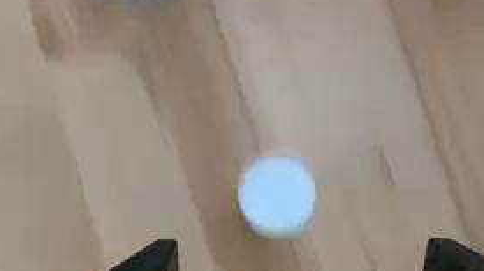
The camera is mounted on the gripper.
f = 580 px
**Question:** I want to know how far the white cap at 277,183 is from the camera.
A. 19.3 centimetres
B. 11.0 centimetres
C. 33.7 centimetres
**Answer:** A

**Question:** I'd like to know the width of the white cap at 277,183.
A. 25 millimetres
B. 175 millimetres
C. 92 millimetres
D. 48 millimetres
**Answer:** A

